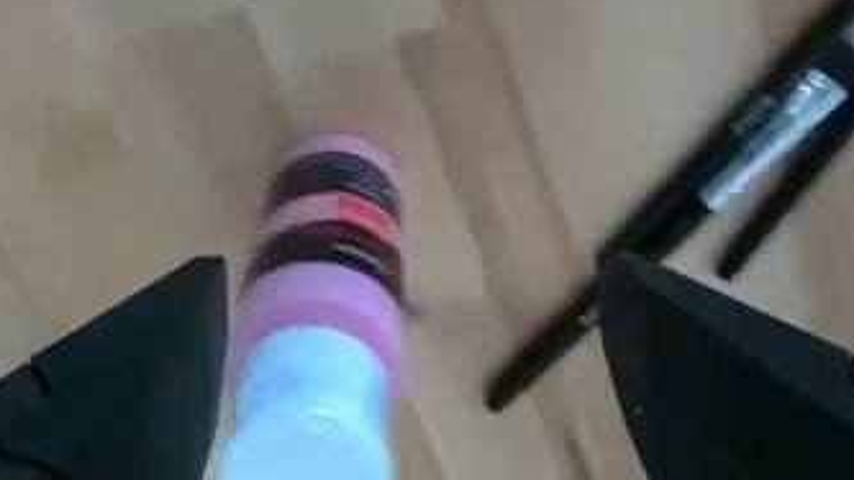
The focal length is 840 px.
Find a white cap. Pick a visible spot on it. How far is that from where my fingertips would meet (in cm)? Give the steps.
Where the fingertips would meet: at (436, 296), depth ~ 10.9 cm
White cap: at (303, 478), depth ~ 12.5 cm
Forward = object depth - fingertip depth = 12.5 - 10.9 = 1.6 cm
Right of the fingertips ~ -1.8 cm
Down from the fingertips ~ 3.0 cm
Distance = sqrt(forward**2 + right**2 + down**2) = sqrt(1.6**2 + (-1.8)**2 + 3.0**2) = 3.8 cm
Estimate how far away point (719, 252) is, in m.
0.218
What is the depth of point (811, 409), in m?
0.069
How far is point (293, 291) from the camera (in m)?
0.148
